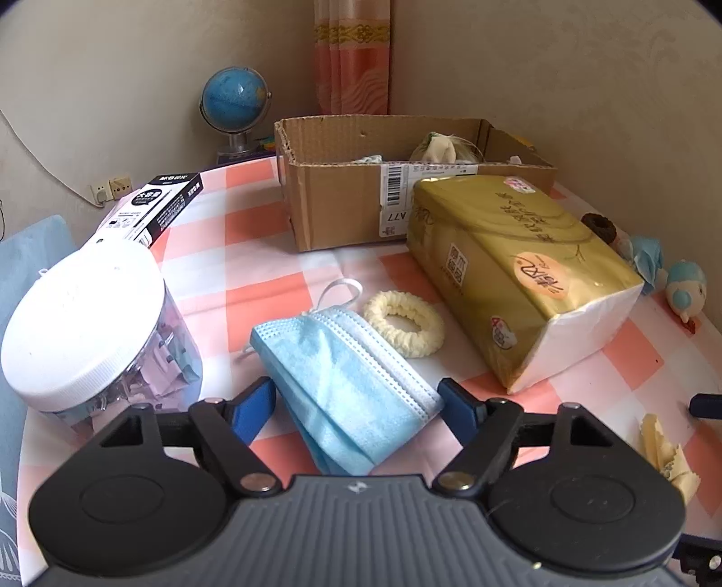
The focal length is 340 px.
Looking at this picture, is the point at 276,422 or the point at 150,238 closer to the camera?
the point at 276,422

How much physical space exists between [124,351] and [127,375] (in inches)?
0.44

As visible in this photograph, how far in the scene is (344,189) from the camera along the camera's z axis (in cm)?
20.9

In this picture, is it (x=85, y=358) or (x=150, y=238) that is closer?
(x=85, y=358)

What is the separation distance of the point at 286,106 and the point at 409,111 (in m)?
0.556

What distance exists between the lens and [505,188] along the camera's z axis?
19.8 cm

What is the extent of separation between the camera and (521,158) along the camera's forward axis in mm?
276

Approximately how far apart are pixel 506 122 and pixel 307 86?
0.842m

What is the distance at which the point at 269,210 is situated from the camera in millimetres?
294

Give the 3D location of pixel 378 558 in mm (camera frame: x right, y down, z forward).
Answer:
(3, 41, 42)

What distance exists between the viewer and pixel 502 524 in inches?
1.83

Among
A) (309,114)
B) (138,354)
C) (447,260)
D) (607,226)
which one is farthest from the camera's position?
(309,114)

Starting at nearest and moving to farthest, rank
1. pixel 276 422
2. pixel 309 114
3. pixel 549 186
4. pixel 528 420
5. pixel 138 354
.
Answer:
pixel 528 420 → pixel 138 354 → pixel 276 422 → pixel 549 186 → pixel 309 114

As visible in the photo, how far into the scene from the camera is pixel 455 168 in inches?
8.45

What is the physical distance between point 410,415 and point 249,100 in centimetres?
98.2

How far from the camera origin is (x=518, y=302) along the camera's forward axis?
0.137m

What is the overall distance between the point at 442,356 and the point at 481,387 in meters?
0.028

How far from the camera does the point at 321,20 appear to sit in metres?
0.641

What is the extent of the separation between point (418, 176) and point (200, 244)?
0.183 meters

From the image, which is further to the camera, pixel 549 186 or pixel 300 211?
pixel 549 186

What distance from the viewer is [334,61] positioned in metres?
0.655

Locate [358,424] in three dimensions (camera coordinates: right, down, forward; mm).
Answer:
(0, 47, 125)

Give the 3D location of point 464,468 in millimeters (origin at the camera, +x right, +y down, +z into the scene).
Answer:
(23, 36, 64)
